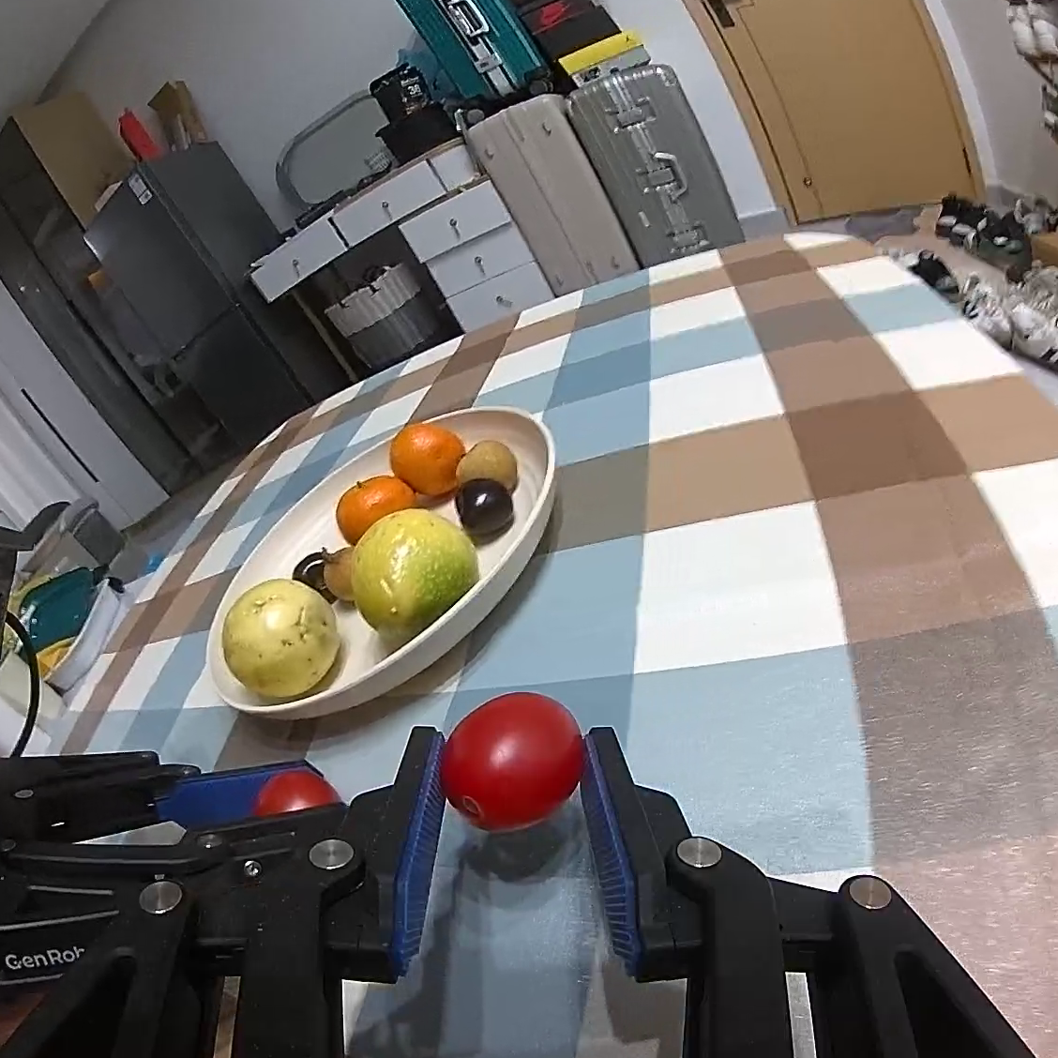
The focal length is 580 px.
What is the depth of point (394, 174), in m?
1.43
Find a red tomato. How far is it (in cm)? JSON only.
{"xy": [512, 762], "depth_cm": 10.9}
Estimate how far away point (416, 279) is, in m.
1.82
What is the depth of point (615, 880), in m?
0.08
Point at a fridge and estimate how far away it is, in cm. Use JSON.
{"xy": [179, 237], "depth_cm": 159.1}
